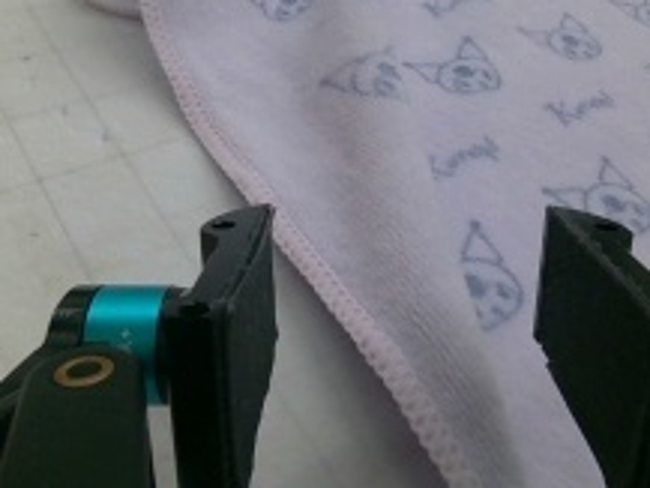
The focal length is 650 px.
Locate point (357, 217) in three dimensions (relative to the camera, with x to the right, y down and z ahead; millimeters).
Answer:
(7, -6, 144)

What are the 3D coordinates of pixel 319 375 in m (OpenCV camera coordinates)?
(-0.001, 0.025, 0.126)

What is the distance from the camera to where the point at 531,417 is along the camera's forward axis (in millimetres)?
110

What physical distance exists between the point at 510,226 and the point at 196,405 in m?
0.11

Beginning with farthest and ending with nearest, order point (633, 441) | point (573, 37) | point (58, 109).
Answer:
1. point (573, 37)
2. point (58, 109)
3. point (633, 441)

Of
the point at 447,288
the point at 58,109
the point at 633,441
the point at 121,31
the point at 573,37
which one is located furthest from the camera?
the point at 573,37

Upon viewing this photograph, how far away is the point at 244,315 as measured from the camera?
3.10 inches

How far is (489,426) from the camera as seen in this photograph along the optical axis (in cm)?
10.2

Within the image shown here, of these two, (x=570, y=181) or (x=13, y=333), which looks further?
(x=570, y=181)

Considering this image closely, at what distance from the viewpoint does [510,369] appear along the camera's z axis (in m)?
0.12

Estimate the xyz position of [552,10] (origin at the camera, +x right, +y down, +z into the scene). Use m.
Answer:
(0.086, -0.088, 0.240)

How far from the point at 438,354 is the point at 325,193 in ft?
0.18

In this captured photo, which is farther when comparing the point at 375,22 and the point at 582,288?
the point at 375,22

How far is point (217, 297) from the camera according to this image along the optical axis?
7.4 centimetres

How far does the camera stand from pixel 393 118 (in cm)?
16.5

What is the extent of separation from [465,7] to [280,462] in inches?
7.02

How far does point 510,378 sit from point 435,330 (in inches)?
0.66

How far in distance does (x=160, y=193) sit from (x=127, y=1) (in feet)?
0.28

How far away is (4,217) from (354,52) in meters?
0.10

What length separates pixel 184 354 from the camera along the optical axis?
0.236 ft

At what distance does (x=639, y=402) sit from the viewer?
0.243 feet

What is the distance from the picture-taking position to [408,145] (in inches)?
6.32

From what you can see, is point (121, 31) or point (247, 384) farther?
point (121, 31)
